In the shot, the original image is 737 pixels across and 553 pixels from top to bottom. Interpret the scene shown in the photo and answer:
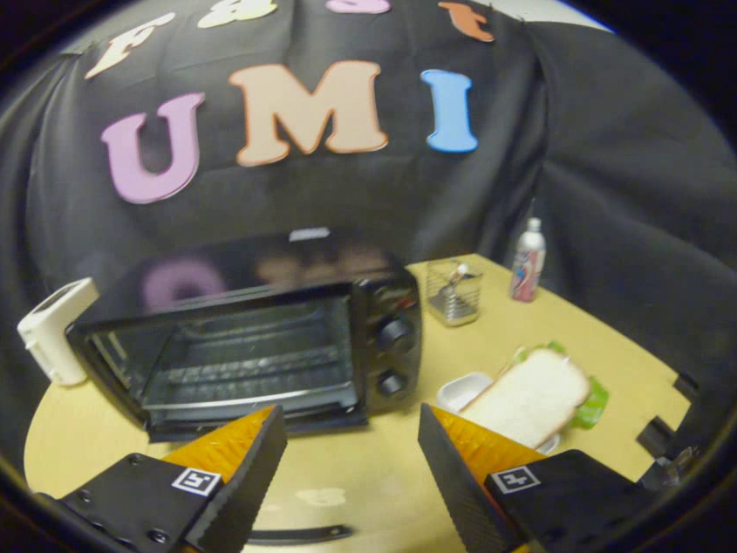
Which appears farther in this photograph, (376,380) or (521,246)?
(521,246)

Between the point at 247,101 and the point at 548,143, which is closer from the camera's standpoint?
the point at 247,101

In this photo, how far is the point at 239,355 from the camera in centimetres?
34.5

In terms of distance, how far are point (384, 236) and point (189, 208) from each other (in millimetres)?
517

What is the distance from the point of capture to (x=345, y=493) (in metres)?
0.195

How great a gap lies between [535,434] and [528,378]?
6.3 cm

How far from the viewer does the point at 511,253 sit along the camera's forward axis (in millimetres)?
921

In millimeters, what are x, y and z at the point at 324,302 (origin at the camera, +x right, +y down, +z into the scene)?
(-34, 23, 222)

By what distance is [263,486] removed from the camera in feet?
0.259

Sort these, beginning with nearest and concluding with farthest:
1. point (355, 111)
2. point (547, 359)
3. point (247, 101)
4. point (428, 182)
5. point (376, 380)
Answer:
point (547, 359), point (376, 380), point (247, 101), point (355, 111), point (428, 182)

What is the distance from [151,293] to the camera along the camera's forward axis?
22.0cm

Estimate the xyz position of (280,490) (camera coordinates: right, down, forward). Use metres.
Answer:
(-0.084, 0.236, 0.190)

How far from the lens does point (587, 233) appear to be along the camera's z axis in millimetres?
729

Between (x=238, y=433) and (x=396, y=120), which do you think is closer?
(x=238, y=433)

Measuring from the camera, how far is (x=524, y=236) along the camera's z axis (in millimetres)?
540

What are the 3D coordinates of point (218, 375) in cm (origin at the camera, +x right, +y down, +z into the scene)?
(-19.1, 14.2, 30.7)

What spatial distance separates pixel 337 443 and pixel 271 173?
633mm

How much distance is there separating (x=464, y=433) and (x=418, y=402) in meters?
0.235

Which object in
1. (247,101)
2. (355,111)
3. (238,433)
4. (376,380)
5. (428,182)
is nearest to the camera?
(238,433)

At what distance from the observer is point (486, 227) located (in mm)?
863

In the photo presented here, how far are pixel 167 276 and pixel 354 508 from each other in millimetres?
338

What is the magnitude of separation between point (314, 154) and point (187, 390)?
610 millimetres

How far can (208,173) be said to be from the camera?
558 millimetres
